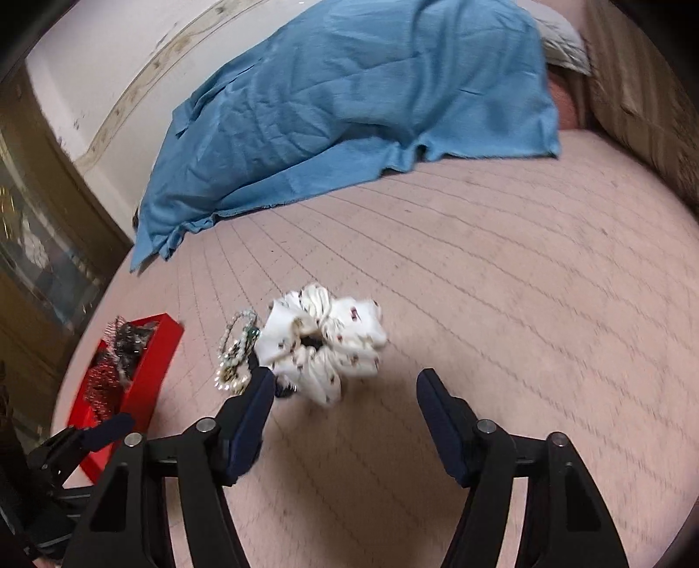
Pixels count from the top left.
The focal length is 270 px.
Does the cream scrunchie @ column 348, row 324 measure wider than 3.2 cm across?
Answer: yes
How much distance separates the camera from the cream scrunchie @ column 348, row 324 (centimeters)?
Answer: 16.8 cm
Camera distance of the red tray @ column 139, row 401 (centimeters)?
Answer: 21.2 cm
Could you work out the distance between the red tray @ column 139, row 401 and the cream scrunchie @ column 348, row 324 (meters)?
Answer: 0.247 m
